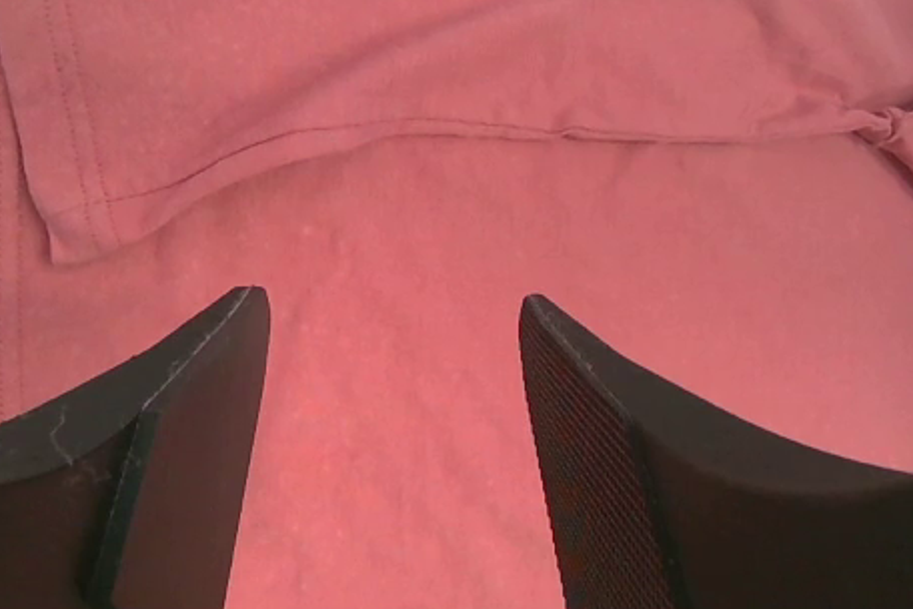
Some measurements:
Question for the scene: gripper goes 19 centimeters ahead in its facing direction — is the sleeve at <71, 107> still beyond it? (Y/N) N
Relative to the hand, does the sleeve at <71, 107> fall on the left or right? left
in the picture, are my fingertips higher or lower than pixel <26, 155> lower
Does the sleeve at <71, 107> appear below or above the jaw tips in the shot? above
